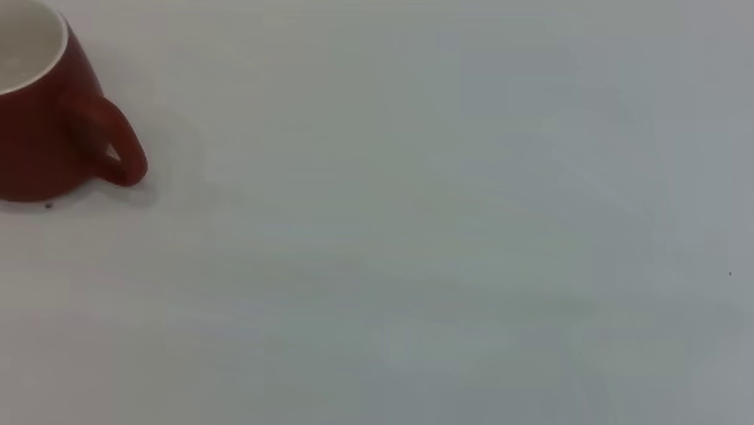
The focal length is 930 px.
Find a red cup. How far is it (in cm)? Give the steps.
Pixel: (26, 98)
Endpoints: (59, 12), (59, 196)
Size in pixels = 196 − 12 = 184 px
Physical size ≈ 10.4 cm
Depth = focal length × physical size ÷ size in pixels = 930 × 10.4 ÷ 184 = 52.6 cm
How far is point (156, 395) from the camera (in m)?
0.496
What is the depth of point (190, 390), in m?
0.499
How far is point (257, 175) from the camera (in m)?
0.575
